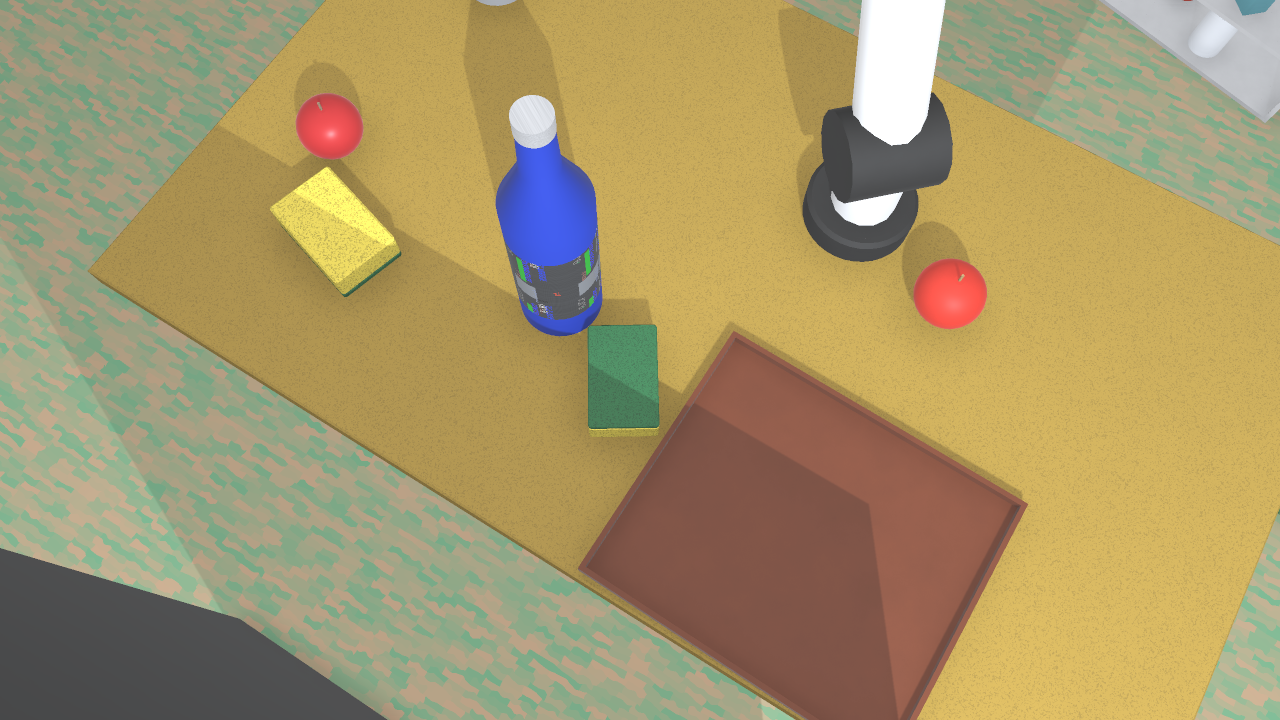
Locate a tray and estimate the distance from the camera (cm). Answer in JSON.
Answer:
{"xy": [805, 541], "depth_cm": 87.7}

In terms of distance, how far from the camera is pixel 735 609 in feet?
2.812

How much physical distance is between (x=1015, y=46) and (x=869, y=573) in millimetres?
1624

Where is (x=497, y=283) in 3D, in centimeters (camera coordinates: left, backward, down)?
(13.3, -96.0, -7.1)

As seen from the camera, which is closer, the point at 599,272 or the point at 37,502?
the point at 599,272

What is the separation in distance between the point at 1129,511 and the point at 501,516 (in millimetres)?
542

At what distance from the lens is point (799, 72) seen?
1042mm

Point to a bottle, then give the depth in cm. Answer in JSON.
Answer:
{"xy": [549, 225], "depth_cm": 75.4}

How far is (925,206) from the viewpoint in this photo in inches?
39.02

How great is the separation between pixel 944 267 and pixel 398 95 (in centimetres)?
55.5

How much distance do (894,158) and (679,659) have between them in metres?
1.106

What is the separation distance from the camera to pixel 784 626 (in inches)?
33.57

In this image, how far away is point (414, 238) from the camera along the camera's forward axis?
0.975 meters

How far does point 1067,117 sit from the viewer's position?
207.8 cm

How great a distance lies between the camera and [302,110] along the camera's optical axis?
0.962 meters

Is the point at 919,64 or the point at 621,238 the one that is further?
the point at 621,238

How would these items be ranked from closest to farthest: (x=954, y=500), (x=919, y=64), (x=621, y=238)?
(x=919, y=64) → (x=954, y=500) → (x=621, y=238)

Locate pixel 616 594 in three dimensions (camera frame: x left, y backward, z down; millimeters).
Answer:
(20, -857, 195)

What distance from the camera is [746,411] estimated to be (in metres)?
0.916
